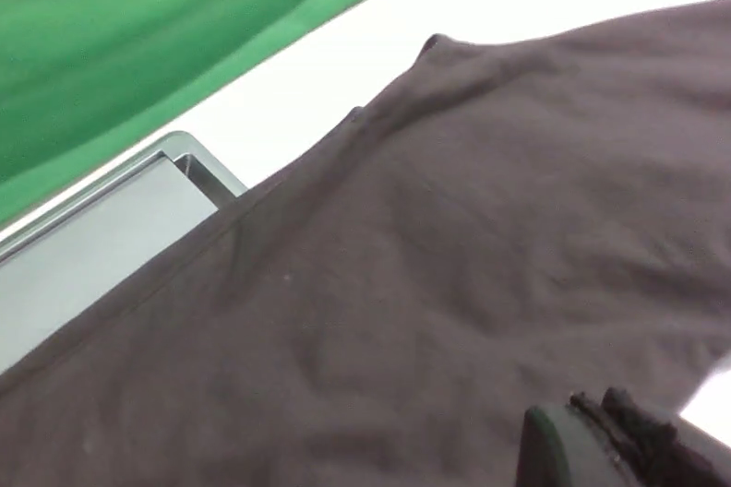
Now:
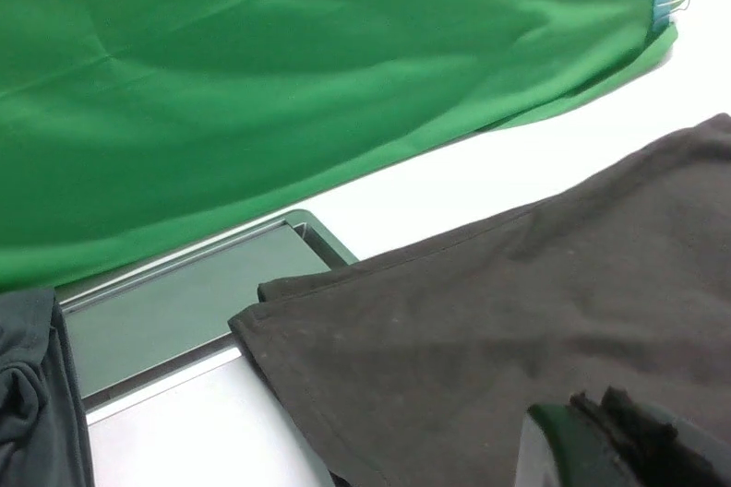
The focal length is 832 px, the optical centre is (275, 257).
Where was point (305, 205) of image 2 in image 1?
[183, 121]
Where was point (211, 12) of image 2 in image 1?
out of view
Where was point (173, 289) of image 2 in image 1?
[37, 270]
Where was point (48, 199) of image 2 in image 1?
out of view
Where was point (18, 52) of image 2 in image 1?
out of view
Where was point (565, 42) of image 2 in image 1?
out of view
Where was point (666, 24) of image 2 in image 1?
out of view
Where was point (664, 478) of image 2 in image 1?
on the gripper
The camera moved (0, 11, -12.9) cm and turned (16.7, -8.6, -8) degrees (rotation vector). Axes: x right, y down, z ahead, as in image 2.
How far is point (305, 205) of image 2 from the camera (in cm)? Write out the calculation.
Match in image 1: (183, 121)
Lens distortion: small
Corrected for the turn = (183, 121) rotated by (-16.7, 8.6, 8) degrees = (312, 362)
Parallax in y = 362 − 205 = 157 px
Pixels from centre = 362 − 257 = 105 px
Depth = (focal length × move down − pixels from centre × move ahead) / parallax = (832 × 11 − 105 × (-12.9)) / 157 = (9152 − (-1354.5)) / 157 = 10506.5 / 157 = 66.9 cm
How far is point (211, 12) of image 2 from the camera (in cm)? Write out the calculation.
Match in image 1: out of view, so can't triangulate
Estimated depth ≈ 56.6 cm
